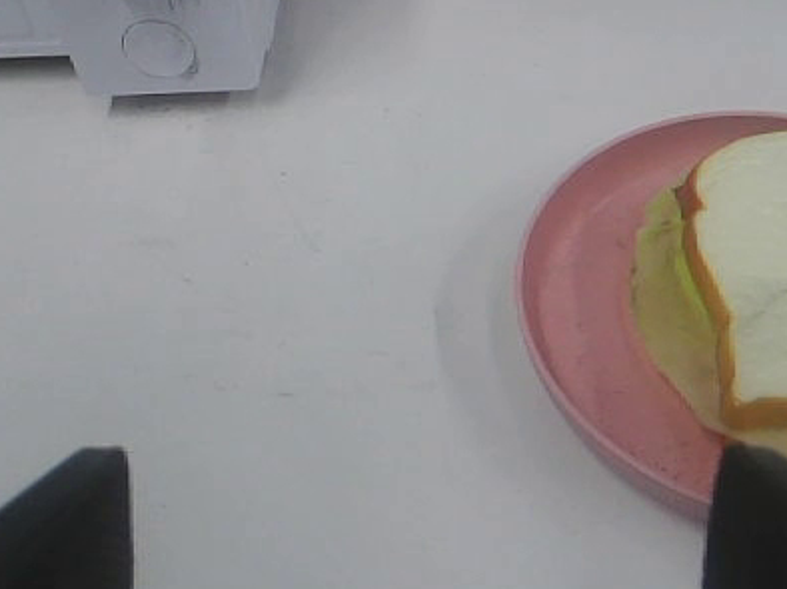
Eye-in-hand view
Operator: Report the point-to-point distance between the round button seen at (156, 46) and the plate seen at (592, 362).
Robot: 10.4 inches.
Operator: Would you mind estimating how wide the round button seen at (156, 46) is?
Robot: 1.4 inches.
